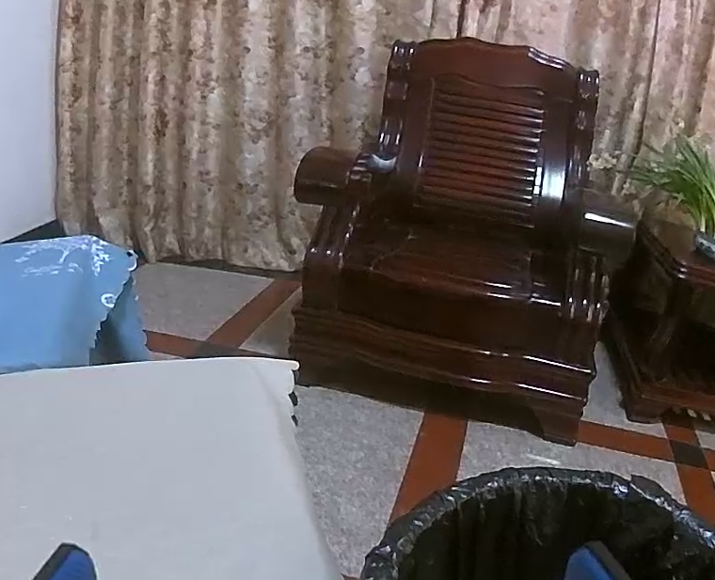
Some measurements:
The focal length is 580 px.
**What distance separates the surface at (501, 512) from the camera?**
17.5 inches.

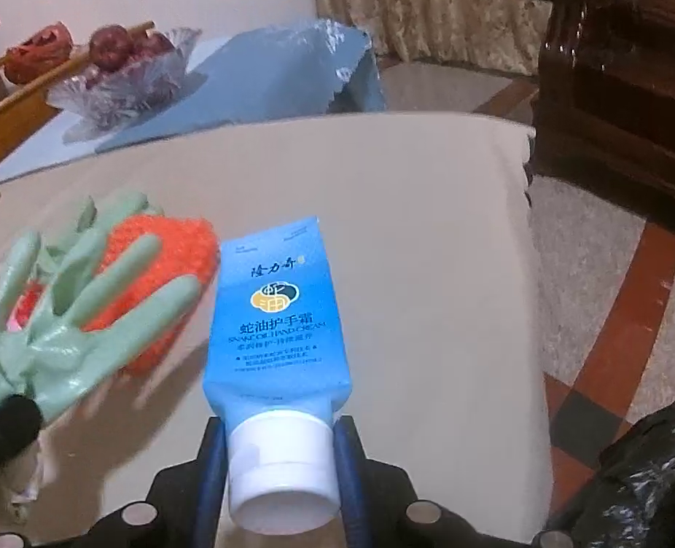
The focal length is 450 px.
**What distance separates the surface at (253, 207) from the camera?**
13.2 inches.

